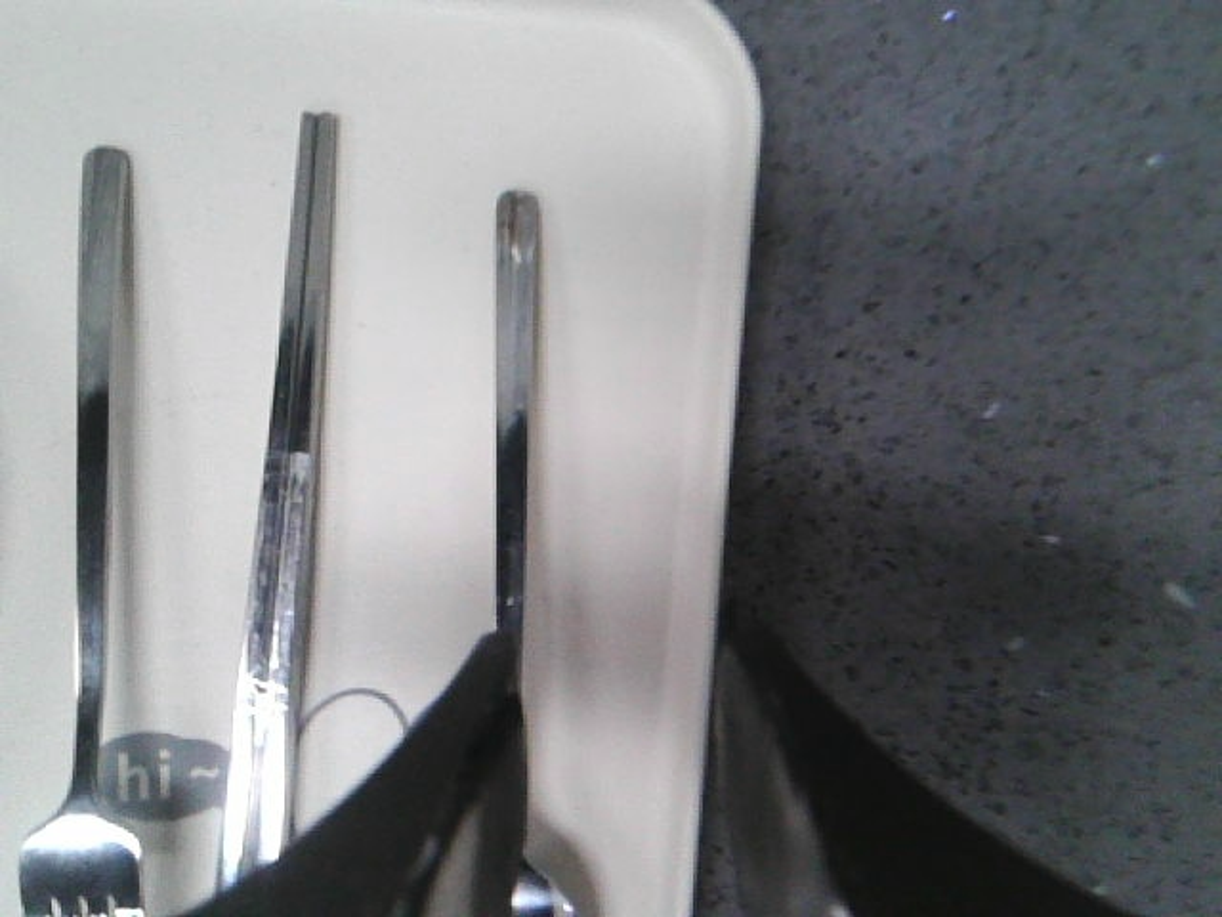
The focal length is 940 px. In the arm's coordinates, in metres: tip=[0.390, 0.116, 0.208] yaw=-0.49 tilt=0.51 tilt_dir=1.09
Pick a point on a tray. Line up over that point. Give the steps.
Tray: at (617, 109)
Where the gripper would land: (630, 645)
Offset right in the image ≈ 0.000 m
Offset up in the image ≈ 0.118 m
Image right, in the arm's axes = (cos(yaw), sin(yaw)) = (cos(-0.49), sin(-0.49)) = (0.882, -0.471)
Image up, in the arm's axes = (-sin(yaw), cos(yaw)) = (0.471, 0.882)
Move = offset right * image right + offset up * image up = 0.000 * (0.882, -0.471) + 0.118 * (0.471, 0.882) = (0.056, 0.104) m
Target = tip + move = (0.390, 0.116) + (0.056, 0.104) = (0.446, 0.220) m
Distance to move = sqrt(0.056^2 + 0.104^2) = 0.118 m
Lined up before the move (within 0.02 m)? 0.118 >= 0.02, so no
